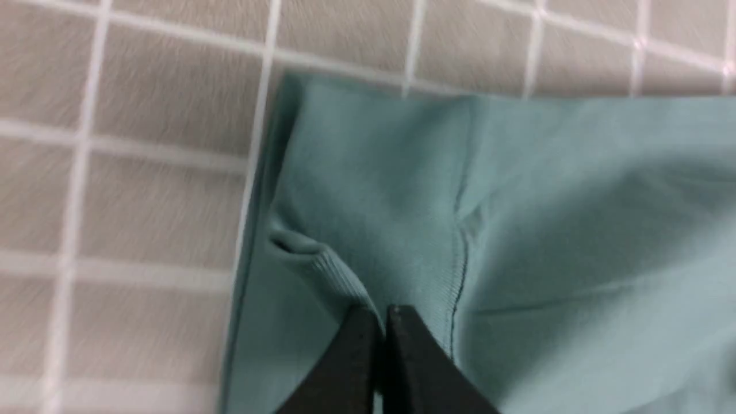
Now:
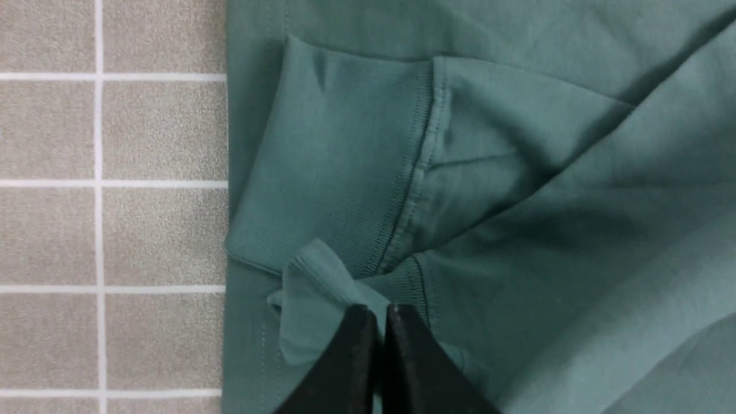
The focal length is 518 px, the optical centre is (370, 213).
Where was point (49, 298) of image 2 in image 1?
out of view
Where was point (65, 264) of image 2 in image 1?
out of view
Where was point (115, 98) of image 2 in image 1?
out of view
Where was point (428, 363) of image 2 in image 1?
on the gripper
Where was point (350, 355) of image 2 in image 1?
on the gripper
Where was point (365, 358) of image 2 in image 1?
on the gripper
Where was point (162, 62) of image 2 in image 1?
out of view
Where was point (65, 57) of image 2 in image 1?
out of view
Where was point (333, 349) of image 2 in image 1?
on the gripper
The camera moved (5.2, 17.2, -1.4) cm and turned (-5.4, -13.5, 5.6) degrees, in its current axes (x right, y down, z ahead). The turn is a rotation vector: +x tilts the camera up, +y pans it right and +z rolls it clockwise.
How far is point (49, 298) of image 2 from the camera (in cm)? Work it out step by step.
Match in image 1: out of view, so can't triangulate
Estimated depth ≈ 19.1 cm
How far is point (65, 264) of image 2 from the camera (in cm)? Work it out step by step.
Match in image 1: out of view, so can't triangulate
Estimated depth ≈ 19.1 cm
